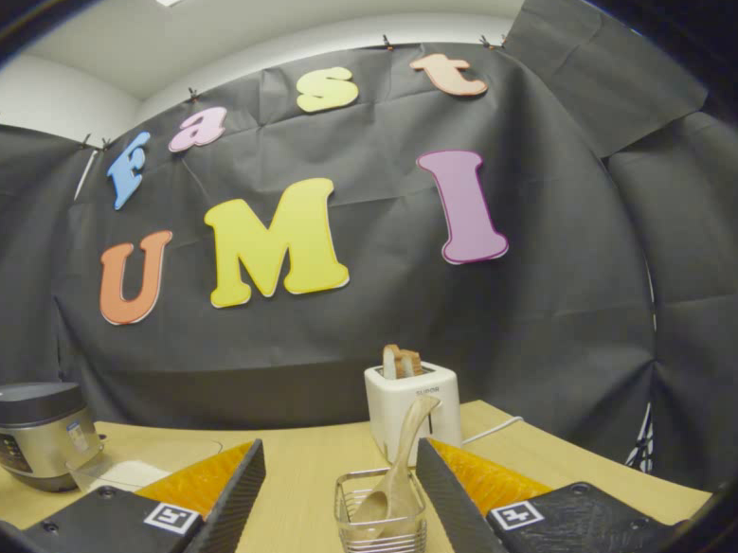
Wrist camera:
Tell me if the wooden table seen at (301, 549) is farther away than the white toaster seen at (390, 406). No.
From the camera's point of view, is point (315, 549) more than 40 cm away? No.
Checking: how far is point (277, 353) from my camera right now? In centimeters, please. 65.3
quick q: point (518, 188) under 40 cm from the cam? No.
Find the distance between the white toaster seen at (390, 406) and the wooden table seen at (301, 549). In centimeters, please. 25.9
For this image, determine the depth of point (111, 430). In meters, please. 0.545
